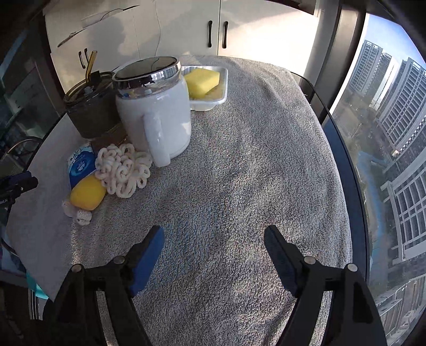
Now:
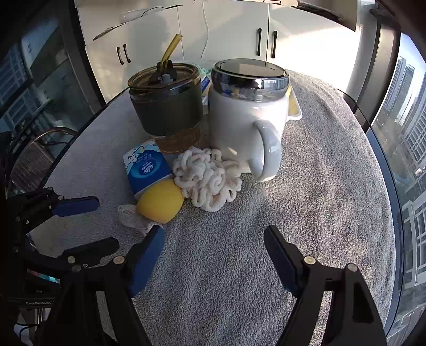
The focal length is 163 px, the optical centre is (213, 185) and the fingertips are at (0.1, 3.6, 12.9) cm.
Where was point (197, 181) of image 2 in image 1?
[109, 173]
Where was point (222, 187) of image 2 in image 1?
[130, 175]
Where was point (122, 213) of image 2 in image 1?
[64, 205]
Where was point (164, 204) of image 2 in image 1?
[87, 194]
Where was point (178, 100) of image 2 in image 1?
[97, 107]
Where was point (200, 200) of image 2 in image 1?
[112, 188]
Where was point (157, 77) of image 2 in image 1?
[86, 88]
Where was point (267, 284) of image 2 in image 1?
[173, 264]
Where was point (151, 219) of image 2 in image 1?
[81, 208]
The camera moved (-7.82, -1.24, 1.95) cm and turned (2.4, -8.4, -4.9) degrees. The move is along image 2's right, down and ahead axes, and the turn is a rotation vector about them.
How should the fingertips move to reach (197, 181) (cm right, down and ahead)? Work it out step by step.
Match in image 1: (109, 173)
Lens distortion: too large to triangulate
Estimated depth ≈ 15.6 cm
Right of the camera = (x − centre x) × depth ÷ focal length = (197 − 213) × 15.6 ÷ 163 = -1.5 cm
Down from the camera = (y − centre y) × depth ÷ focal length = (181 − 185) × 15.6 ÷ 163 = -0.4 cm
Offset = (right, down, depth) − fingertips = (-1.5, -0.4, 15.6) − (0.1, 3.6, 12.9) = (-1.6, -4.0, 2.7) cm
Between the fingers? no
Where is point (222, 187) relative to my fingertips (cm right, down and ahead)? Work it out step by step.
Match in image 1: (130, 175)
Lens distortion: too large to triangulate
Estimated depth ≈ 16.4 cm
Right of the camera = (x − centre x) × depth ÷ focal length = (222 − 213) × 16.4 ÷ 163 = 0.9 cm
Down from the camera = (y − centre y) × depth ÷ focal length = (187 − 185) × 16.4 ÷ 163 = 0.2 cm
Offset = (right, down, depth) − fingertips = (0.9, 0.2, 16.4) − (0.1, 3.6, 12.9) = (0.8, -3.4, 3.5) cm
Between the fingers? no
